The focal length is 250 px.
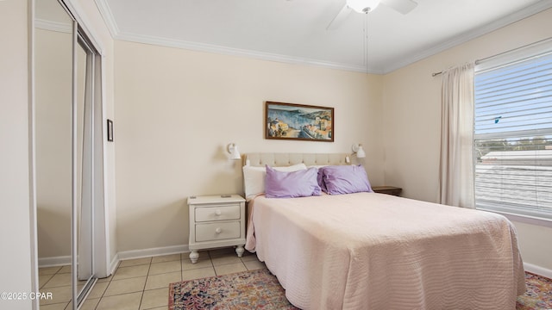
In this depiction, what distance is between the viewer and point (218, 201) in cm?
275

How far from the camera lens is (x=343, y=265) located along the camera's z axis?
1.32 metres

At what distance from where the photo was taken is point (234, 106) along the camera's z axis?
3.24 metres

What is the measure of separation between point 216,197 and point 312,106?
1849 mm

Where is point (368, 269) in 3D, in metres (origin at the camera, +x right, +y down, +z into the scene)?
(0.49, 0.61, 1.32)

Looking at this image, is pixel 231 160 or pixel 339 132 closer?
pixel 231 160

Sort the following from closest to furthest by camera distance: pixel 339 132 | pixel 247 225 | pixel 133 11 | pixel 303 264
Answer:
pixel 303 264
pixel 133 11
pixel 247 225
pixel 339 132

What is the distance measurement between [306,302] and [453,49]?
128 inches

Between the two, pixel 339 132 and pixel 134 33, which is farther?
pixel 339 132

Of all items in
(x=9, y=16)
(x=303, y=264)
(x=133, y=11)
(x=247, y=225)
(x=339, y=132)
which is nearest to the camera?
(x=9, y=16)

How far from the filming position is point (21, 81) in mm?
1087

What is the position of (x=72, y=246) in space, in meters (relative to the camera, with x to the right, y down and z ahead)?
(-1.41, 0.64, 1.73)

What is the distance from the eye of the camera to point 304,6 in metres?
2.30

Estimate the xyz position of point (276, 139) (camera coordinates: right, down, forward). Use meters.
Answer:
(0.01, -0.21, 3.44)

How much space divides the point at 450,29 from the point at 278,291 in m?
3.21

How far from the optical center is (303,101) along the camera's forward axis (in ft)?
11.8

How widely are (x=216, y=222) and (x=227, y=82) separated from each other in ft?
5.73

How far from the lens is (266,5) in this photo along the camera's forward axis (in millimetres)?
2293

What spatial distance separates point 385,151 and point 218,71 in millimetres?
2837

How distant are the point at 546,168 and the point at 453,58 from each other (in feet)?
4.95

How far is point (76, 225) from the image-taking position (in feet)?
5.90

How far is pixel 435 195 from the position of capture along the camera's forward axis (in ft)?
10.5

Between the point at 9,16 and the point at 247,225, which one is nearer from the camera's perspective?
the point at 9,16
